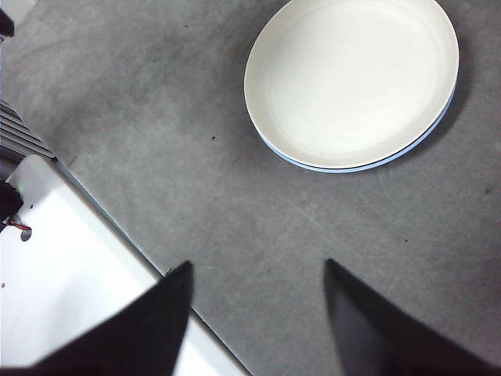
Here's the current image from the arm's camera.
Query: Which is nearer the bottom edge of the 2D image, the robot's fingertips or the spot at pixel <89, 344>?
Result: The spot at pixel <89, 344>.
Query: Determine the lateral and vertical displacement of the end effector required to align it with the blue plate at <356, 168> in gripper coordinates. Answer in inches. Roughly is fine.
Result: Right by 4 in; down by 1 in.
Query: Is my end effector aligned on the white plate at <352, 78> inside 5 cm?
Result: No.
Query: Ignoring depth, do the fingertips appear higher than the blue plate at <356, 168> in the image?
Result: No.
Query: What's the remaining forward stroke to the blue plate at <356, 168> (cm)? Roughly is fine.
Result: 20 cm.
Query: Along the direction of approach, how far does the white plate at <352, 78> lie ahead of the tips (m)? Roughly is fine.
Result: 0.28 m.
